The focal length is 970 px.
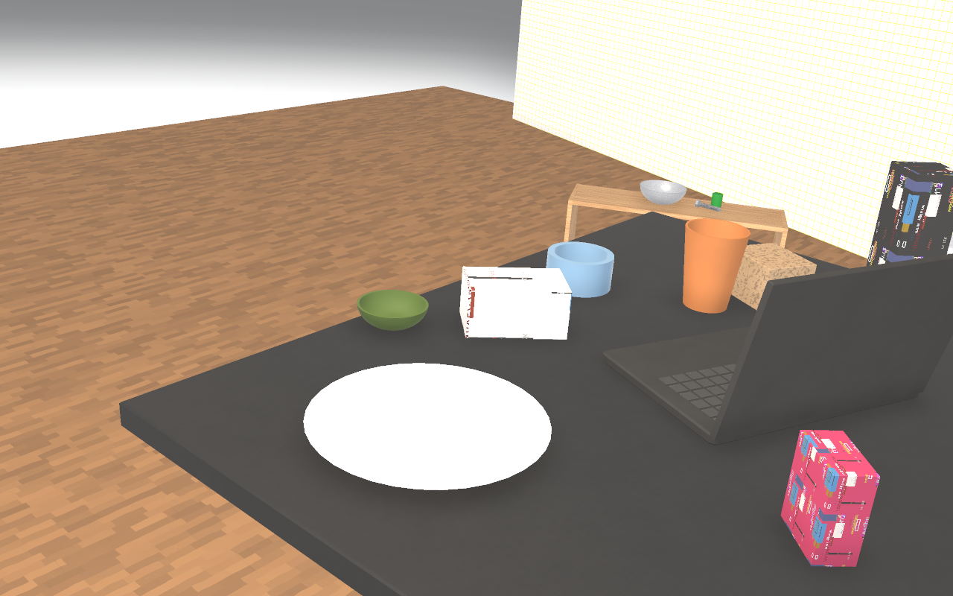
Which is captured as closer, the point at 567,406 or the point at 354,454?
the point at 354,454

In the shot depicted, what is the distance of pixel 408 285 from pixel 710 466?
109.08 inches

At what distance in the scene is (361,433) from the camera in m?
0.954

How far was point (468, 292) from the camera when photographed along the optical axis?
115.8 centimetres

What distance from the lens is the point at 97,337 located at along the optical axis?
3.094 m

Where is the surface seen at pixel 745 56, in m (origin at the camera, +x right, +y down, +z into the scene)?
(1.319, -1.180, 4.732)

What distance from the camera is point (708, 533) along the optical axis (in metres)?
0.847

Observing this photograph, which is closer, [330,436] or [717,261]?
[330,436]

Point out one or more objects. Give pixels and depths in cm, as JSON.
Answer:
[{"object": "plate", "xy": [427, 426], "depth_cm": 97.4}, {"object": "cup", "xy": [712, 262], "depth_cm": 127.0}]

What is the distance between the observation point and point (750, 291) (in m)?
1.335

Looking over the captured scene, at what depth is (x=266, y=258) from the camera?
12.547 ft

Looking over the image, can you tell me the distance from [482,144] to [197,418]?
4.930 meters

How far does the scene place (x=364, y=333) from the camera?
117.5cm

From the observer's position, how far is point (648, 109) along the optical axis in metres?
5.375

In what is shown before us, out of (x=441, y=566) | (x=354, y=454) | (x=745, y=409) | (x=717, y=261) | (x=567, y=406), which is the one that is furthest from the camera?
(x=717, y=261)

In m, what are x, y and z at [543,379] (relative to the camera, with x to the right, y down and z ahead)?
(0.076, 0.092, 1.095)

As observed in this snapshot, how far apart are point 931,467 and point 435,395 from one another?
0.512m

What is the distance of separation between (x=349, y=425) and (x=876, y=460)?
21.03 inches
